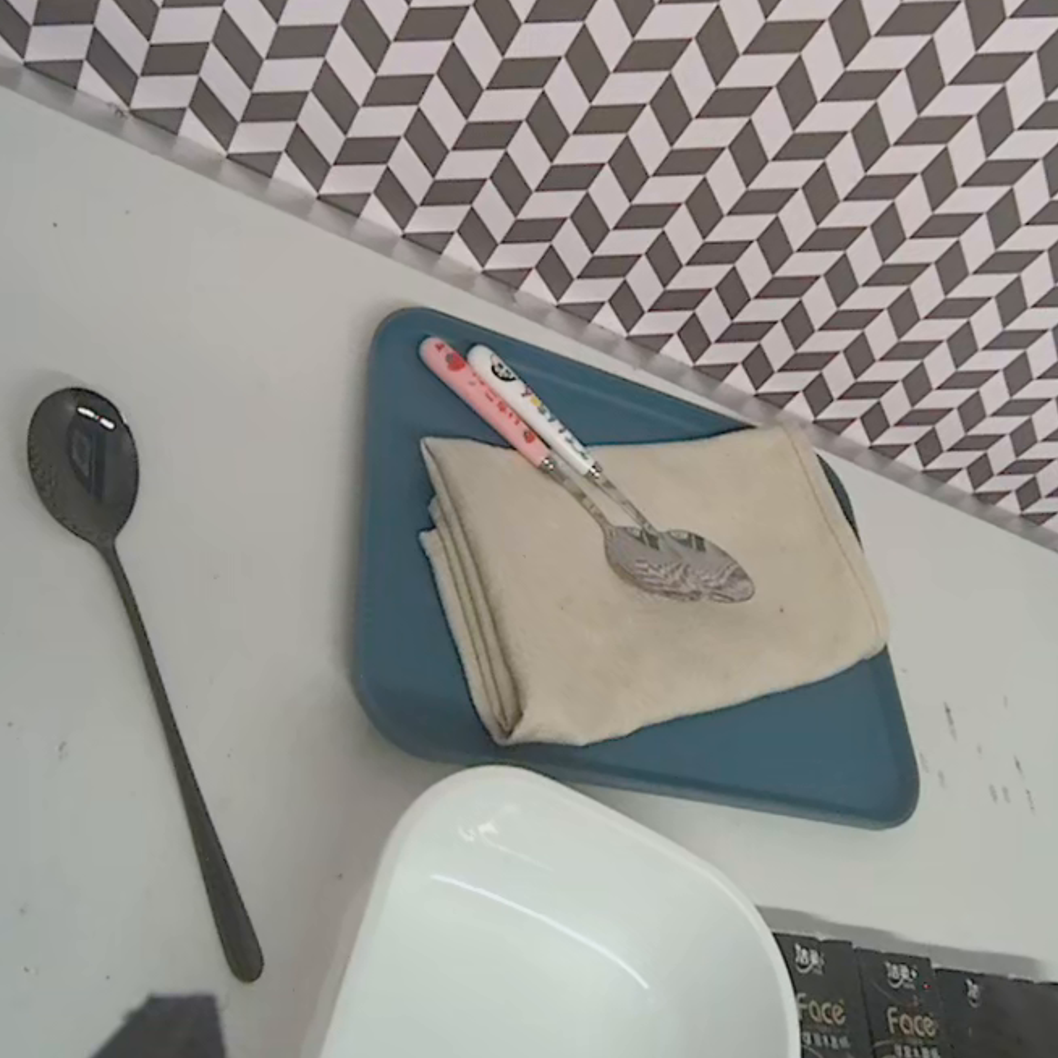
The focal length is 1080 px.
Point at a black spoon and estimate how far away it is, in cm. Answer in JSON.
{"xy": [81, 448], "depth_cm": 41.7}
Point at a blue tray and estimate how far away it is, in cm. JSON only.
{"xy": [803, 753], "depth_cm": 54.4}
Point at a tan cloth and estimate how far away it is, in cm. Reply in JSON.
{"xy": [588, 659], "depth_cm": 48.1}
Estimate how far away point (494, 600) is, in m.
0.471
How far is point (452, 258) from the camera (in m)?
0.618
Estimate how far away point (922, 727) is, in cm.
61.5
